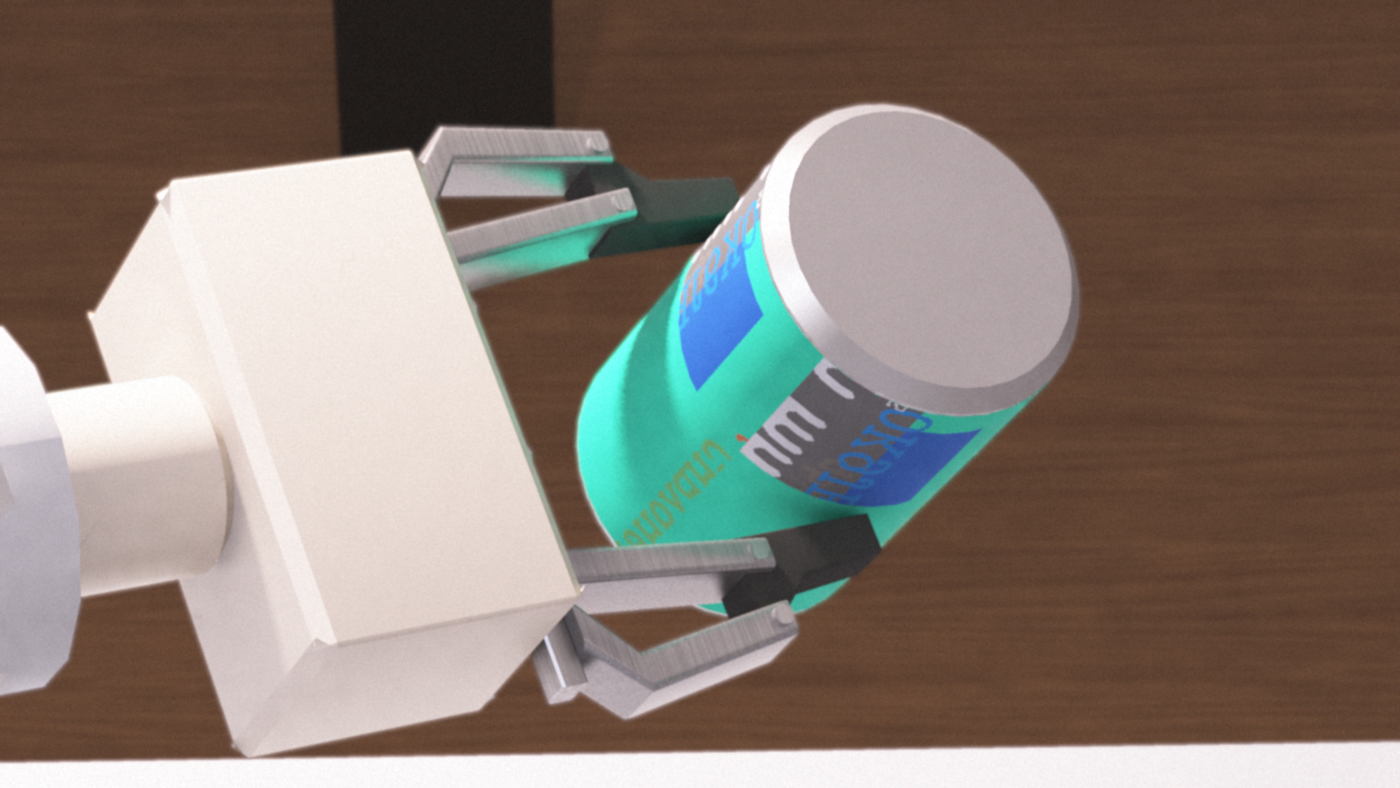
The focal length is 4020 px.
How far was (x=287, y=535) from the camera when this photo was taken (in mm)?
775

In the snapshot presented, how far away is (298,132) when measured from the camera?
8.908 ft

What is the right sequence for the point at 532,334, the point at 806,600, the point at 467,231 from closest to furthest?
the point at 467,231 < the point at 806,600 < the point at 532,334

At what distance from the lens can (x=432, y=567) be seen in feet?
2.57

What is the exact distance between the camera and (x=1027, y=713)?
220.1 centimetres

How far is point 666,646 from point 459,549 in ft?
0.18

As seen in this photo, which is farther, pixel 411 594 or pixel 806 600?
pixel 806 600

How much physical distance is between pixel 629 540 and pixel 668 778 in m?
0.17

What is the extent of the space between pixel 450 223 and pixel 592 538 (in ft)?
1.18

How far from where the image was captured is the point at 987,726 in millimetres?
2192

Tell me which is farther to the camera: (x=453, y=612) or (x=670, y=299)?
(x=670, y=299)

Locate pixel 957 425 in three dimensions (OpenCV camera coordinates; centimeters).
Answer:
(5.3, 0.7, 82.9)

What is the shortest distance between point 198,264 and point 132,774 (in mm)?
291

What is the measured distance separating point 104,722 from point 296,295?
1.43 m

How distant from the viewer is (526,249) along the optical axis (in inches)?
33.66

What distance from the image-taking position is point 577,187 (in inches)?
34.52

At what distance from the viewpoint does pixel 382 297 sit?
80.8cm

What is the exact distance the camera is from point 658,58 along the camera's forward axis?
2802mm

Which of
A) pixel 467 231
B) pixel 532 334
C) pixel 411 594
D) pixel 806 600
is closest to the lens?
pixel 411 594

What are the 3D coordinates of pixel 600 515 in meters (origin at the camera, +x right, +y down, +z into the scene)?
(-0.022, 0.027, 0.899)

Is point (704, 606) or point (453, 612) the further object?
point (704, 606)

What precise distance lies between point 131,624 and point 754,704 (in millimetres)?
357

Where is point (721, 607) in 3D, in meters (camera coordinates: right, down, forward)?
(0.005, 0.048, 0.899)
